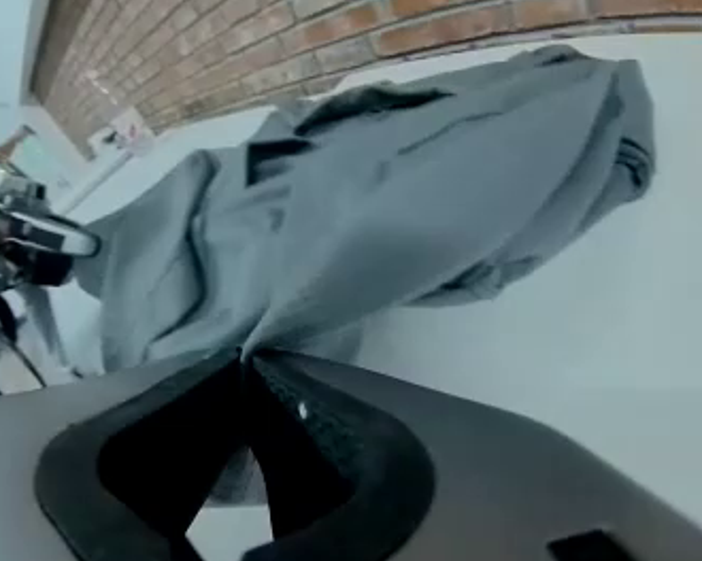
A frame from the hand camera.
Which lies at a shorter distance from the camera: the surface at x=101, y=177 or the surface at x=211, y=37?

the surface at x=211, y=37

Depth of the surface at x=226, y=22 from the viewer?

about 52.6 cm

Which of these two is further from the camera: the surface at x=305, y=419, the surface at x=449, y=362?

the surface at x=449, y=362

Depth of the surface at x=20, y=45 from the viewer?

about 65.8 cm

At what distance from the camera does the surface at x=24, y=5 appear?

about 44.6 cm

Please determine how far apart the surface at x=211, y=37 and the surface at x=226, y=22 are.

about 7.6 cm

